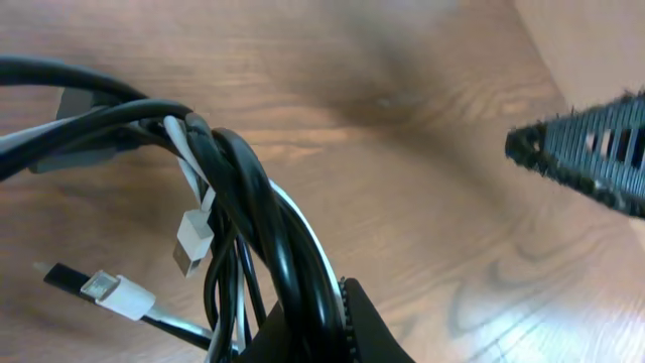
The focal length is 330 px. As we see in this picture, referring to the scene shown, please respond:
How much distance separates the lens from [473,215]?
0.41m

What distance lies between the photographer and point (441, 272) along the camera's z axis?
350 mm

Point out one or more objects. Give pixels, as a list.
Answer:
- tangled cables [253,203]

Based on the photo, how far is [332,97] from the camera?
1.152 ft

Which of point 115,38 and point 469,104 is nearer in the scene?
point 115,38

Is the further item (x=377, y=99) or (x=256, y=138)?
(x=377, y=99)

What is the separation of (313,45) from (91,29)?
20.5 centimetres

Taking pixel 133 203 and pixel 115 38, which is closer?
pixel 133 203

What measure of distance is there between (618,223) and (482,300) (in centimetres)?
46.7

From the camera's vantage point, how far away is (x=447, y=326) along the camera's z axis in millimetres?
330

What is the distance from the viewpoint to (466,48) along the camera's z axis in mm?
540

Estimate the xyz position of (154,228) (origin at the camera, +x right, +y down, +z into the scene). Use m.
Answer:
(-0.119, 0.032, 0.227)

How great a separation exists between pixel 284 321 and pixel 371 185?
278 mm

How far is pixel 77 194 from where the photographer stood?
8.29 inches

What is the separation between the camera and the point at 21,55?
0.719ft

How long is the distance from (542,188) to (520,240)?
13.2 cm

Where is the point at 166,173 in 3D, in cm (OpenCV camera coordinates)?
(-11.8, -0.6, 24.2)

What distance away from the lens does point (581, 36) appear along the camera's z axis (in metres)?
0.64
